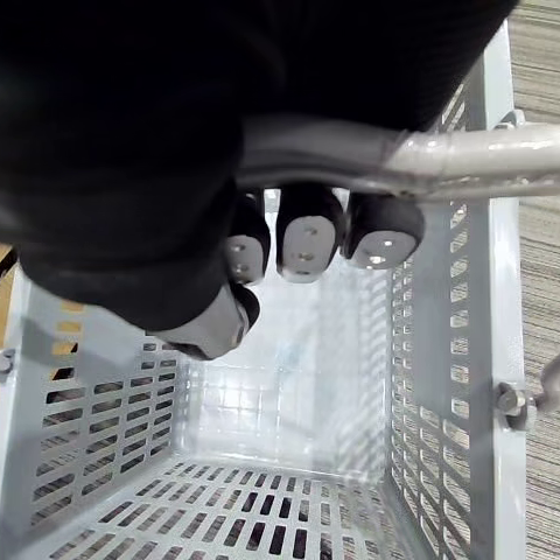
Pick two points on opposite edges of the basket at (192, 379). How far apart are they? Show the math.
Actual size ≈ 27.6 cm
Edges: (7, 379), (522, 379)
Size in pixels = 522 − 7 = 515 px
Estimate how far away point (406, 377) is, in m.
0.31
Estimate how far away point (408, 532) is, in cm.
25.9
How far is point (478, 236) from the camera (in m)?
0.17
